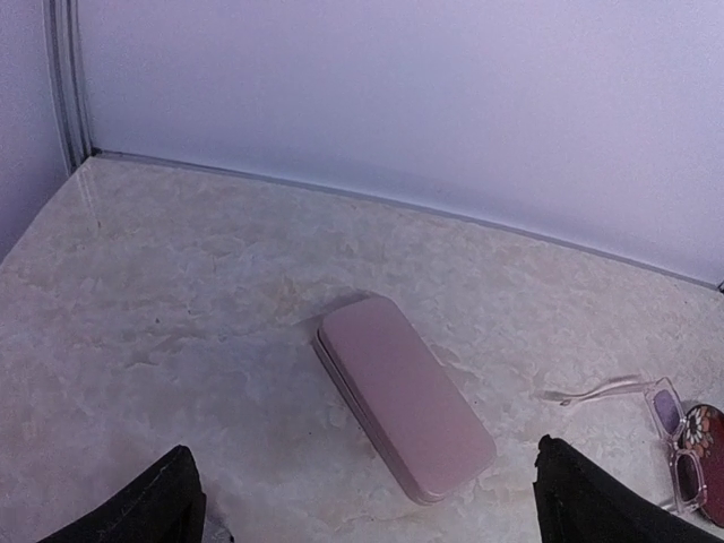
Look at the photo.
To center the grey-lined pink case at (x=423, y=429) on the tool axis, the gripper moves 4 cm right and 12 cm down.
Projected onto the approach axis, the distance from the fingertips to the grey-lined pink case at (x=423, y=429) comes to 12 cm.
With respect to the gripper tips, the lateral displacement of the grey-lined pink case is 4 cm right.
